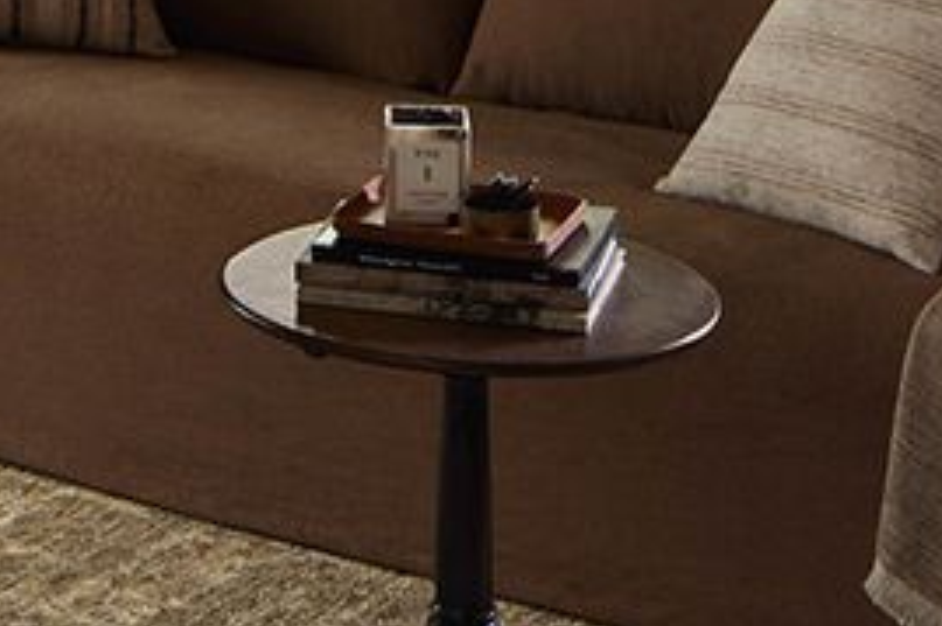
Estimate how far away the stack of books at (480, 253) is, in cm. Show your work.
Edges: (306, 243), (616, 272)
Real span: about 29.9 cm
Apparent span = sqrt((616 - 306)^2 + (272 - 243)^2) = 311 px
Focal length: about 3520 px
Distance from the camera = focal length * real span / apparent span = 3520 * 29.9 / 311 = 338.4 cm
